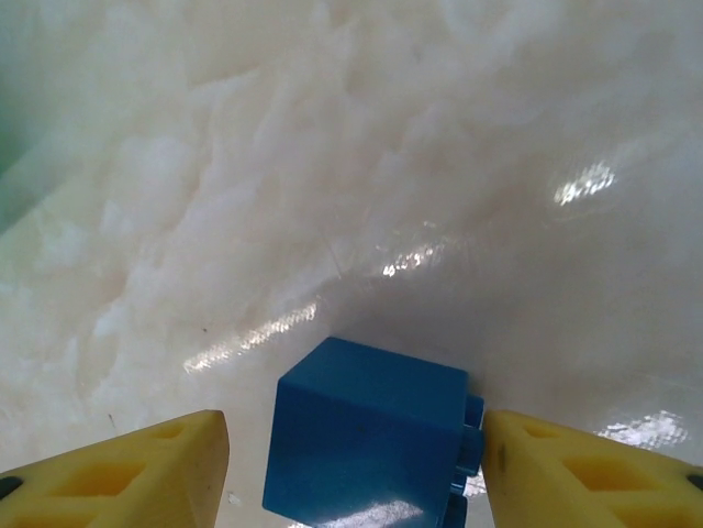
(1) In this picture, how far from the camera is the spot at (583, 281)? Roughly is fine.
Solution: 0.10 meters
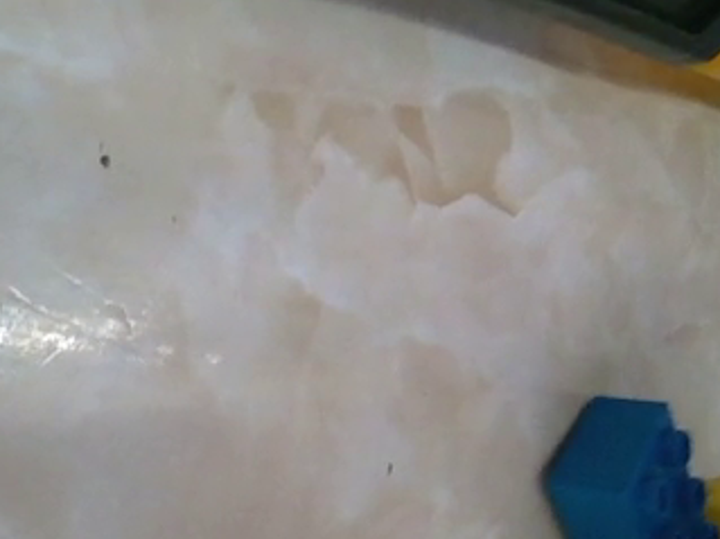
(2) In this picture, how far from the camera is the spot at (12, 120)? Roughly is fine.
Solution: 0.13 meters
